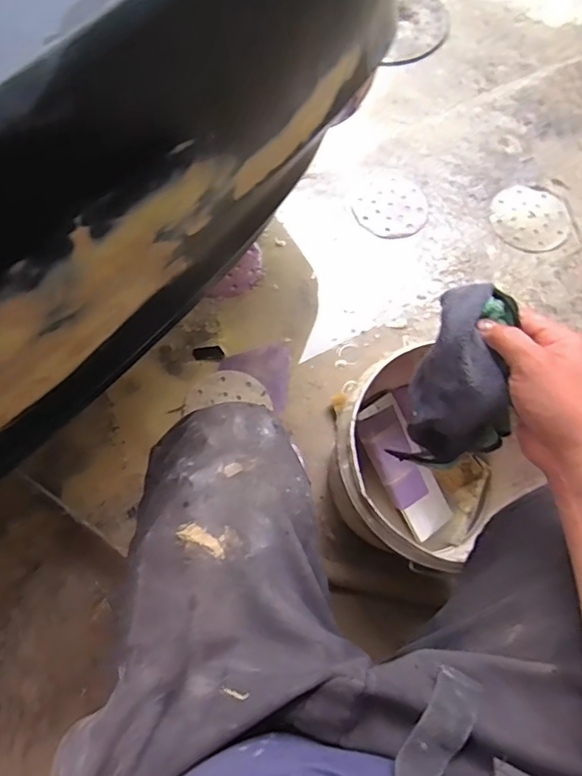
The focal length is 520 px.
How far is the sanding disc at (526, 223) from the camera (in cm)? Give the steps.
Edges: (489, 219), (571, 219)
Actual size ≈ 15.6 cm
Size in pixels = 571 - 489 = 82 px
Distance from the camera = focal length × actual size / size in pixels = 520 × 15.6 / 82 = 98.9 cm
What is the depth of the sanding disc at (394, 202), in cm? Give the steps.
Edges: (350, 208), (429, 208)
Actual size ≈ 15.2 cm
Size in pixels = 429 - 350 = 79 px
Distance from the camera = focal length × actual size / size in pixels = 520 × 15.2 / 79 = 100.1 cm
